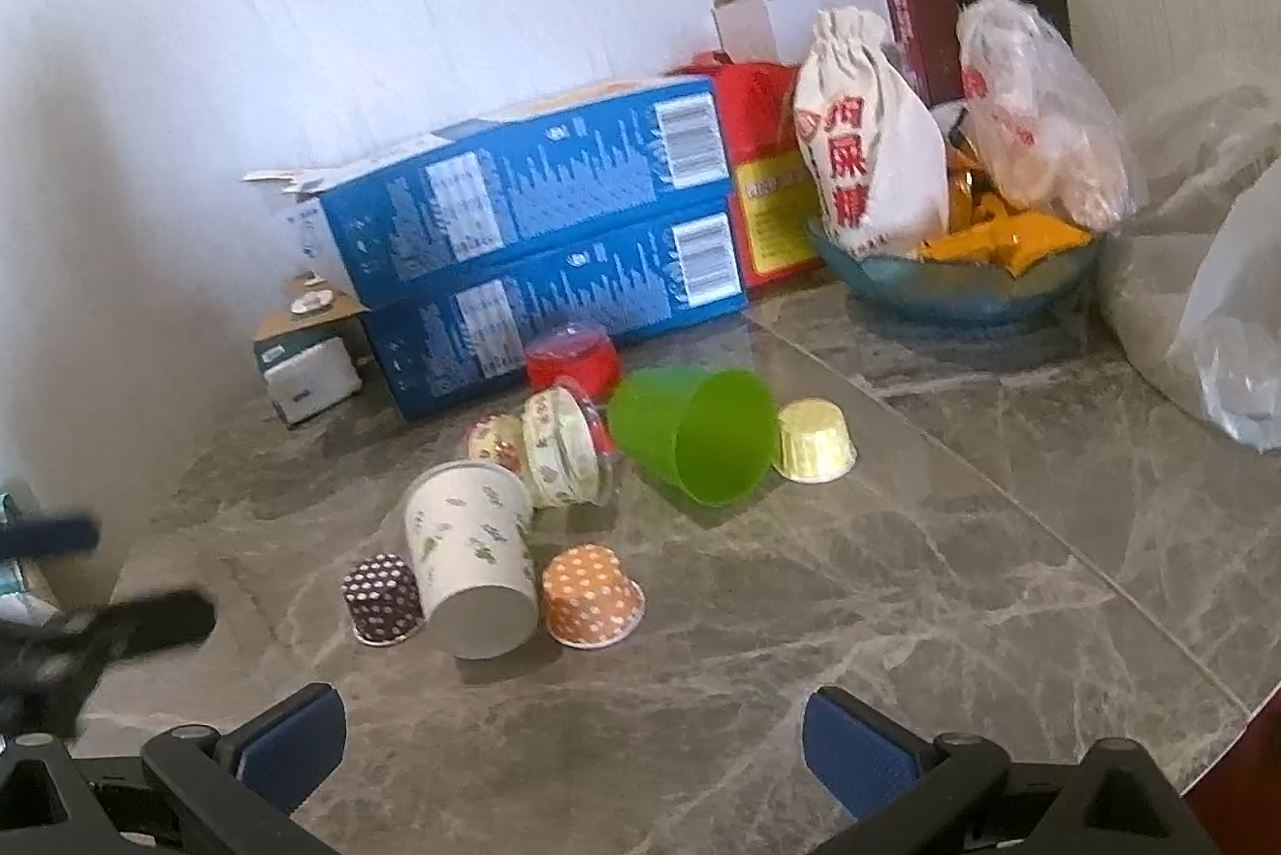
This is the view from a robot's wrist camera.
Prompt: Which side of the image centre has room free of the snack bowl @ 953,278, right or left?
Response: left

Prompt: If the white paper cup @ 472,557 slid steadily rightward across the picture while the green plastic cup @ 694,432 stayed put, would their side-to-side gap shrink at first?
Response: yes

Prompt: Which side should I shove the snack bowl @ 953,278 from, left or right, so it slides out of the frame across the more distant side edge?
Response: right

Prompt: Which way should the wrist shift in the image, right or left, to go from hovering above the white paper cup @ 472,557 to hovering above the green plastic cup @ 694,432?
Response: right

